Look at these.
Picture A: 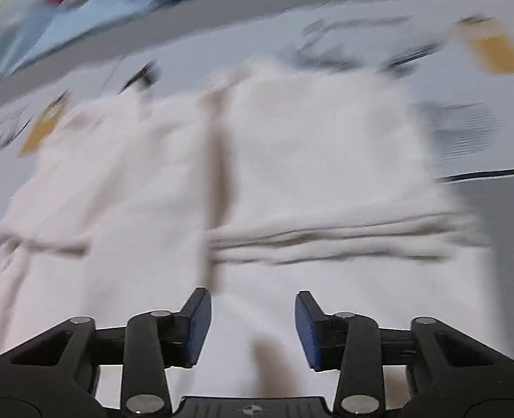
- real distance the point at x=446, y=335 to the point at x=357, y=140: 17.3 cm
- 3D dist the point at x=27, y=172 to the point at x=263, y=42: 35.1 cm
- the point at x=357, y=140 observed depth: 23.3 cm
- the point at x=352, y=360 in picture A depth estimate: 7.3 cm
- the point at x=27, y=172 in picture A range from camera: 41.9 cm
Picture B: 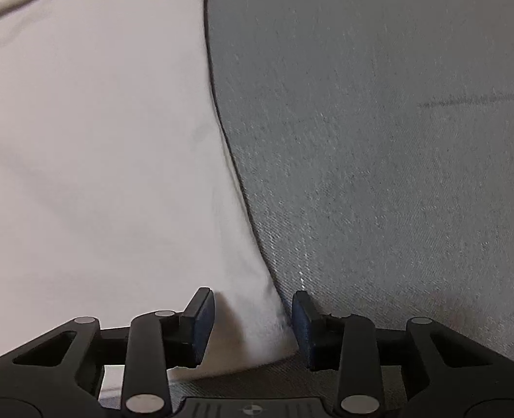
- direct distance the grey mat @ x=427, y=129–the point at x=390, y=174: 3.9 cm
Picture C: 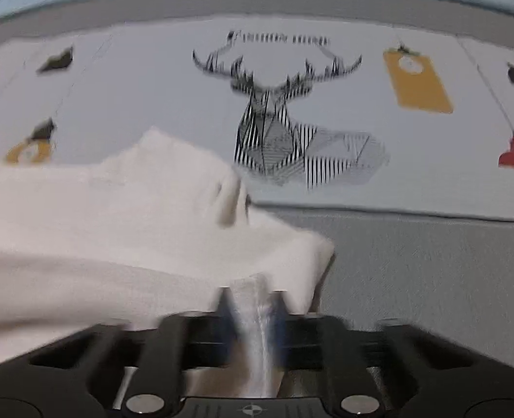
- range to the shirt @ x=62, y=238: 20.1 cm
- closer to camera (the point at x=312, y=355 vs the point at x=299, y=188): the point at x=312, y=355
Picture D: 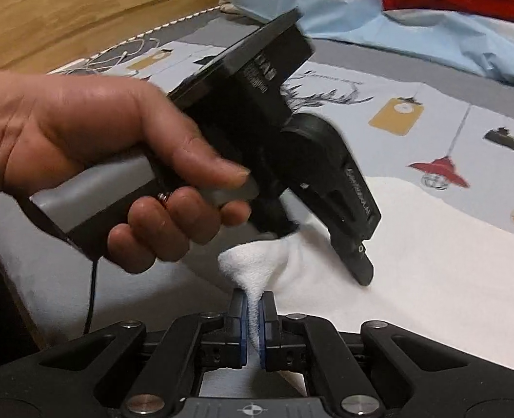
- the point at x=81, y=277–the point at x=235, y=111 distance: 26.3 cm
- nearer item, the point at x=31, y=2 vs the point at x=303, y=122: the point at x=303, y=122
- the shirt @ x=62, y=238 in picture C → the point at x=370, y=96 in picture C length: 28.5 cm
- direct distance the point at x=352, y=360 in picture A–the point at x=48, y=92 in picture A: 65.6 cm
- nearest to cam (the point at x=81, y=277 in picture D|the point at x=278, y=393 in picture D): the point at x=278, y=393 in picture D
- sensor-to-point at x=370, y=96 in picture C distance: 32.2 cm
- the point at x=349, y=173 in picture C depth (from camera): 26.5 cm
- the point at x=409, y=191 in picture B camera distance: 18.4 cm
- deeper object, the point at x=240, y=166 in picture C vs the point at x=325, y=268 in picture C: the point at x=240, y=166 in picture C
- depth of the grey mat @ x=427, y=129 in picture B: 19.3 cm
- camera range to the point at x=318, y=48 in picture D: 78.0 cm
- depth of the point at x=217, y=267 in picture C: 17.9 cm
